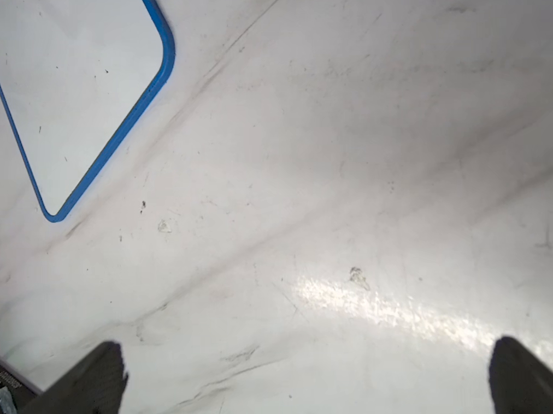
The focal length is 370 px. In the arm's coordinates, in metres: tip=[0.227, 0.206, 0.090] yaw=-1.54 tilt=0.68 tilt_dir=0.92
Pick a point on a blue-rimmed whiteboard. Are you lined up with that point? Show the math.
Blue-rimmed whiteboard: at (75, 35)
Spot straight below the gripper: (400, 276)
Offset right in the picture ≈ -0.258 m
Offset up in the picture ≈ 0.132 m
Picture right, in the arm's axes = (cos(yaw), sin(yaw)) = (cos(-1.54), sin(-1.54)) = (0.031, -1.000)
Picture up, in the arm's axes = (-sin(yaw), cos(yaw)) = (1.000, 0.031)
Move = offset right * picture right + offset up * picture up = -0.258 * (0.031, -1.000) + 0.132 * (1.000, 0.031) = (0.124, 0.262) m
Target = tip + move = (0.227, 0.206) + (0.124, 0.262) = (0.351, 0.468) m
Length of the move = sqrt(0.124^2 + 0.262^2) = 0.290 m
Lined up (within 0.02 m)? 0.290 >= 0.02, so no
